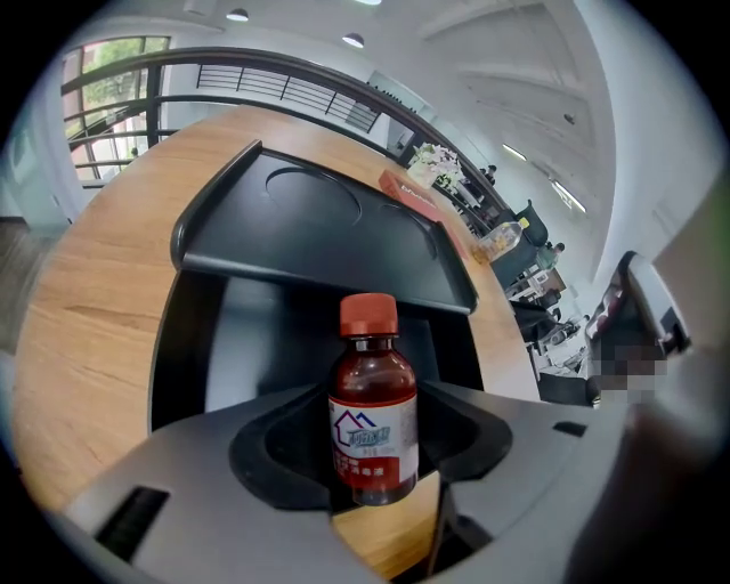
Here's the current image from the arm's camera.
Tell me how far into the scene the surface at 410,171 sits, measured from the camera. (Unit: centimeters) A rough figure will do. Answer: Somewhere near 58cm.
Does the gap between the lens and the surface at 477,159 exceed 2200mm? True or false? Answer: true
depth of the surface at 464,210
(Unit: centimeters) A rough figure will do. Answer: Depth: 108cm.
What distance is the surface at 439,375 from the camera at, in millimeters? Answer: Approximately 187mm.
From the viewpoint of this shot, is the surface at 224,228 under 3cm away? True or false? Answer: false
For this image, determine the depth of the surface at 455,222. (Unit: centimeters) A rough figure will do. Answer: The depth is 61cm.
